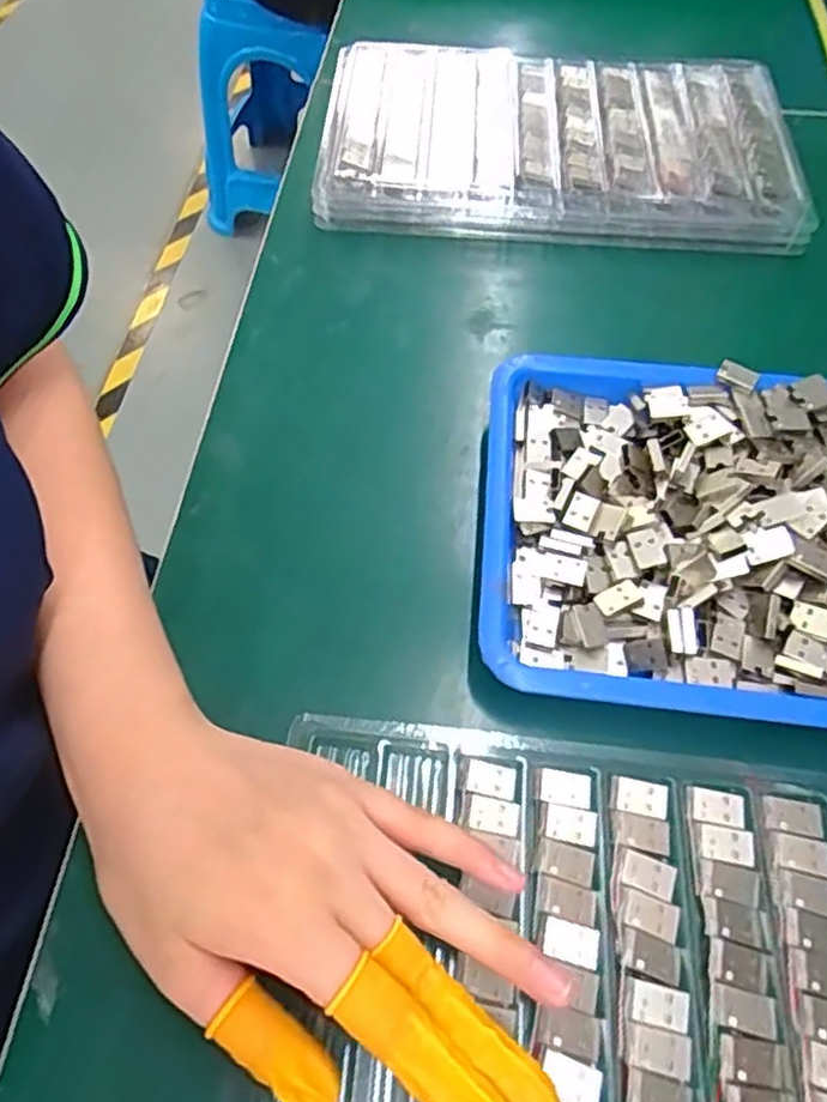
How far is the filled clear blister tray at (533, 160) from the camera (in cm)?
51.8
